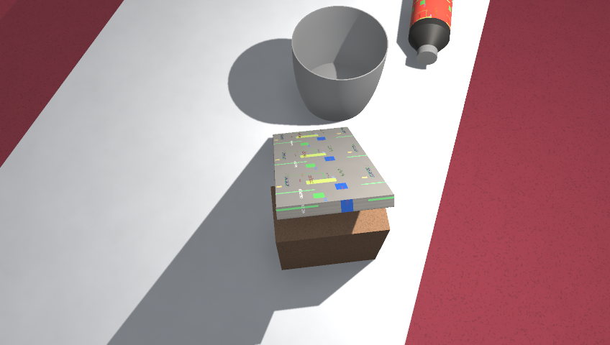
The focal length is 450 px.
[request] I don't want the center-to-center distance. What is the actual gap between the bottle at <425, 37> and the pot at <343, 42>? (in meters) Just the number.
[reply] 0.07
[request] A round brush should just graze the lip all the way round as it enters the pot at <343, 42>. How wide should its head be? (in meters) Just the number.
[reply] 0.12
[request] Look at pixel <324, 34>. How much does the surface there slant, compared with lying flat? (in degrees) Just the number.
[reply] 86
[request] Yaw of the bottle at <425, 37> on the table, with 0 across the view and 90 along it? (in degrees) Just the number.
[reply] 79
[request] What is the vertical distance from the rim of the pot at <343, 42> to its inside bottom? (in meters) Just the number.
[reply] 0.10
